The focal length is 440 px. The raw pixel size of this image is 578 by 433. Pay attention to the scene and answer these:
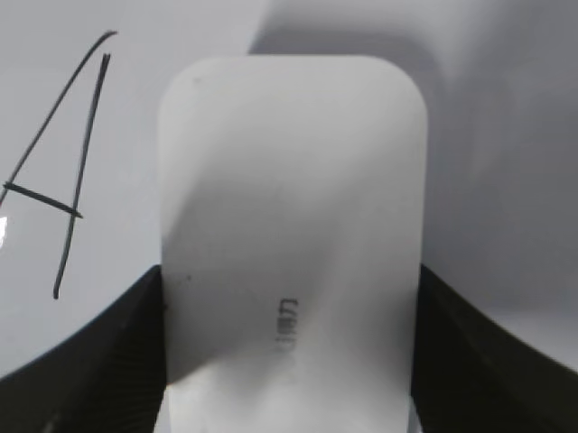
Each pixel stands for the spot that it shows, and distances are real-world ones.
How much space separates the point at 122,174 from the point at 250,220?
0.265 feet

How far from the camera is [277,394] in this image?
0.352ft

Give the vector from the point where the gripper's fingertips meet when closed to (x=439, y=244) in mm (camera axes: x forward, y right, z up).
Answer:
(2, 42, 13)

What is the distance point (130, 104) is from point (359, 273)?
0.335ft

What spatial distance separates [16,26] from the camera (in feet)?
0.548

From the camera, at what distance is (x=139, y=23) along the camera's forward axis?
0.148 metres

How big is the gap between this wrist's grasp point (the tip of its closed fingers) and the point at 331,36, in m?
0.073

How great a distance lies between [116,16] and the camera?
15.1cm

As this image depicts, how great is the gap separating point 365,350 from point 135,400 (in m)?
0.051

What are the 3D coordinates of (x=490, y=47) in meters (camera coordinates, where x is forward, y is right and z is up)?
(0.109, 0.049, 0.037)

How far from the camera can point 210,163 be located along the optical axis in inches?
3.89

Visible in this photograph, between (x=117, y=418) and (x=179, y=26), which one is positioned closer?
(x=117, y=418)

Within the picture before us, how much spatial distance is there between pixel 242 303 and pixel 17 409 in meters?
0.050

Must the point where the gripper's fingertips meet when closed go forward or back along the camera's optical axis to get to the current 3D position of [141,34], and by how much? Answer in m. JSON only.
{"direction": "forward", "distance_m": 0.027}

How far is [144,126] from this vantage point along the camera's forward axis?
154 mm

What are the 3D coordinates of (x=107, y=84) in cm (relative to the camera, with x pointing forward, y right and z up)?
(15.6, -6.4, 4.0)

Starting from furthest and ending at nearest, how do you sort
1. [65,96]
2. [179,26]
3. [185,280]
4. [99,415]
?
1. [65,96]
2. [179,26]
3. [185,280]
4. [99,415]

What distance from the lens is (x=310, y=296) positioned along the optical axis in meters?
0.103

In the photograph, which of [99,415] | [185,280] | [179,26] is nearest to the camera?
[99,415]

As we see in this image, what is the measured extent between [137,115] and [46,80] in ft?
0.137

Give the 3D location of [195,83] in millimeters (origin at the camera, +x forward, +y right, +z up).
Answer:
(96, -21, 25)

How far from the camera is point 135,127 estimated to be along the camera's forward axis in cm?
15.5

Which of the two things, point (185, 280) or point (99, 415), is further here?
point (185, 280)

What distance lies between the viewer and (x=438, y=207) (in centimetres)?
12.1

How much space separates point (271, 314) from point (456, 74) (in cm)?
7.6

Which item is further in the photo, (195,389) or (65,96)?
(65,96)

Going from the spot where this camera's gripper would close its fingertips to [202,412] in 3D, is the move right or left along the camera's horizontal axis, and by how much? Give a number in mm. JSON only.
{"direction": "left", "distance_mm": 20}
